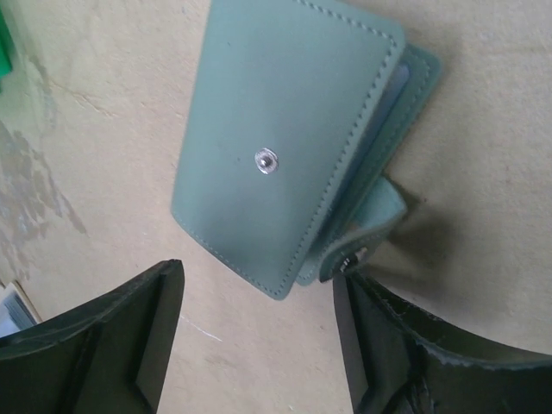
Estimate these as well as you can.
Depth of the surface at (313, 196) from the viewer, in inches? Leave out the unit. 4.8
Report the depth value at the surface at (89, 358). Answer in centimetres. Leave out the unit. 7.4
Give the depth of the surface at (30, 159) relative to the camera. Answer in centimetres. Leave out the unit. 27.1
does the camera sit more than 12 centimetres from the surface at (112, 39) yes
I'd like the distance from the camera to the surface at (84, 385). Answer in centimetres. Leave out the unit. 7.2
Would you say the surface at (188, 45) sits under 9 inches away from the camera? yes
